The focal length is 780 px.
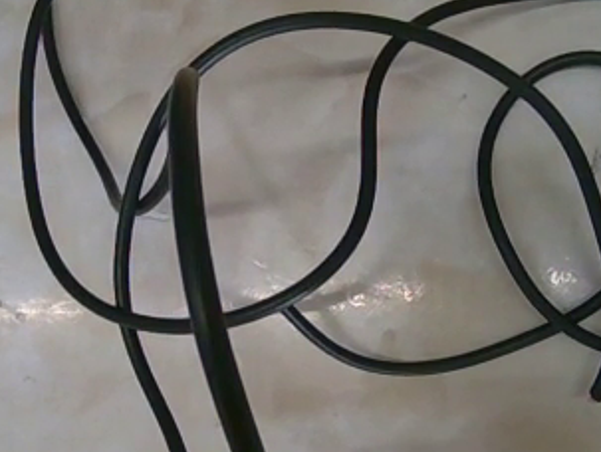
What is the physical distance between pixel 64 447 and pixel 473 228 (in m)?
0.121

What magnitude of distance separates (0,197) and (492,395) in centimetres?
14.0

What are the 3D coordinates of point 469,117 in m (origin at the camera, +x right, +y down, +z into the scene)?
(0.039, -0.025, 0.187)

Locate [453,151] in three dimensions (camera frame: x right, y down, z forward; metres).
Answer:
(0.036, -0.017, 0.188)

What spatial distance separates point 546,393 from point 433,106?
72mm

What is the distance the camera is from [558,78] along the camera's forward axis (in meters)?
0.184

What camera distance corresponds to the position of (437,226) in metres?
0.188

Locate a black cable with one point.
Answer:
[201,300]

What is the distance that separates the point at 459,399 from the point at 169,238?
83 millimetres

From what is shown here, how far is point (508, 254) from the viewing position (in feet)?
0.594

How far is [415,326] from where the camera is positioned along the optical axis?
18.7 centimetres

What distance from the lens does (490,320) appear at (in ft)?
0.603

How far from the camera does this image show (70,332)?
0.207 m

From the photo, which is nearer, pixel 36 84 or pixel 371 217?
pixel 371 217

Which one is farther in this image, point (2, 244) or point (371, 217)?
point (2, 244)

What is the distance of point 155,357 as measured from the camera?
201mm

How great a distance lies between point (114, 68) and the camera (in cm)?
20.8
